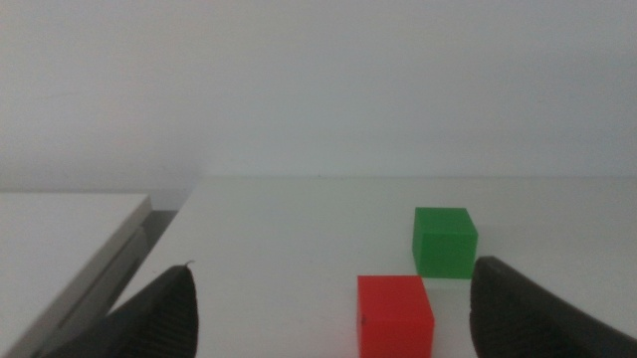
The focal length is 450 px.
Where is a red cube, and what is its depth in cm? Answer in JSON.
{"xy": [394, 323], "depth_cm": 30.4}
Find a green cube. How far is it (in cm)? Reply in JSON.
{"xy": [445, 233], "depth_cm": 41.2}
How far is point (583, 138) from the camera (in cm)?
60.5
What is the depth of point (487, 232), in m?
0.497
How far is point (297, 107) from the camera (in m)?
0.602
